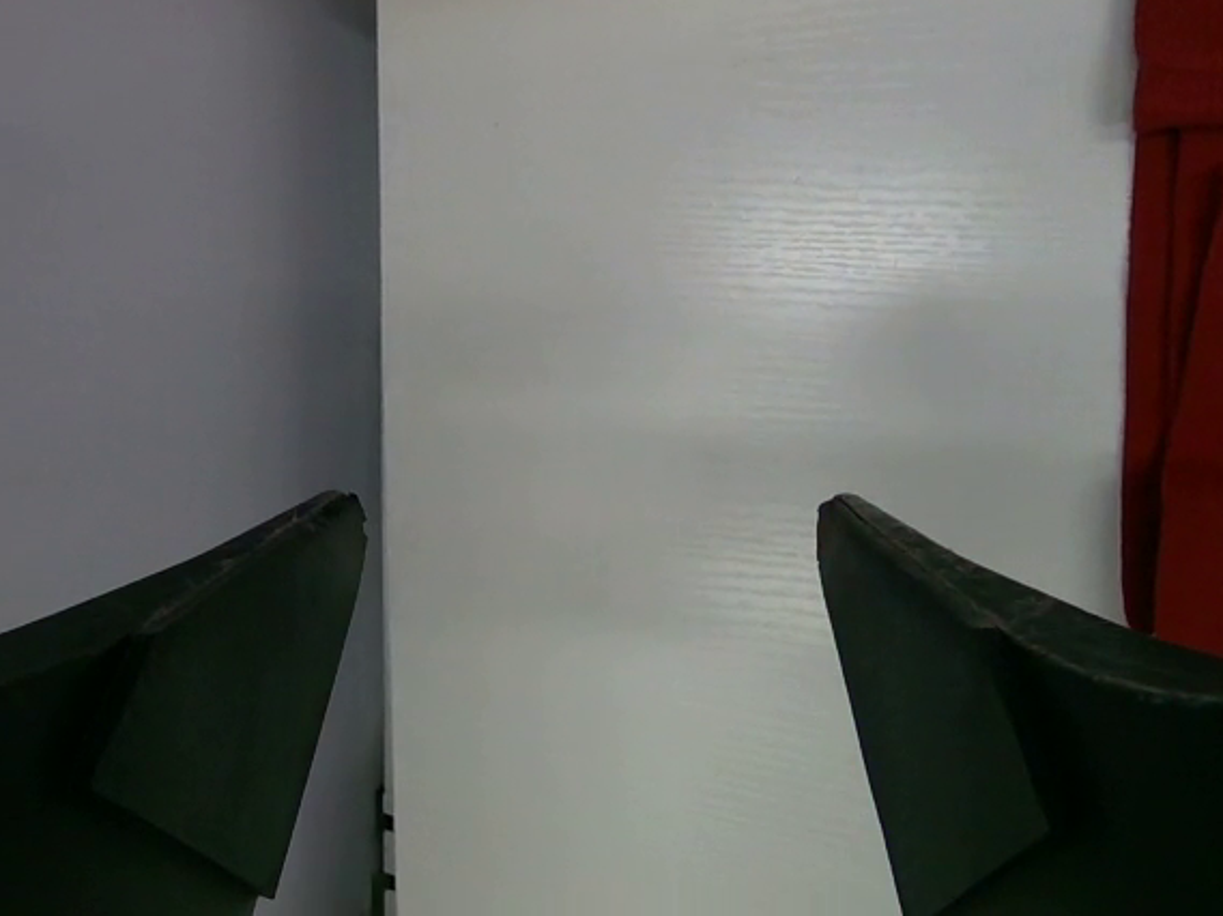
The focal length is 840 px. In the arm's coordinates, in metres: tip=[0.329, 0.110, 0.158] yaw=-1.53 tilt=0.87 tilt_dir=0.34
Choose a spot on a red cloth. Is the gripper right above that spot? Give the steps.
Red cloth: at (1213, 315)
Going straight down, the gripper lands at: (742, 430)
Offset right in the picture: about 0.133 m
Offset up in the picture: about 0.037 m
Picture right, in the arm's axes = (cos(yaw), sin(yaw)) = (cos(-1.53), sin(-1.53)) = (0.041, -0.999)
Picture up, in the arm's axes = (-sin(yaw), cos(yaw)) = (0.999, 0.041)
Move = offset right * picture right + offset up * picture up = 0.133 * (0.041, -0.999) + 0.037 * (0.999, 0.041) = (0.042, -0.131) m
Target = tip + move = (0.329, 0.110) + (0.042, -0.131) = (0.371, -0.021) m
Length of the move = sqrt(0.042^2 + (-0.131)^2) = 0.138 m
Lined up (within 0.02 m)? 0.138 >= 0.02, so no
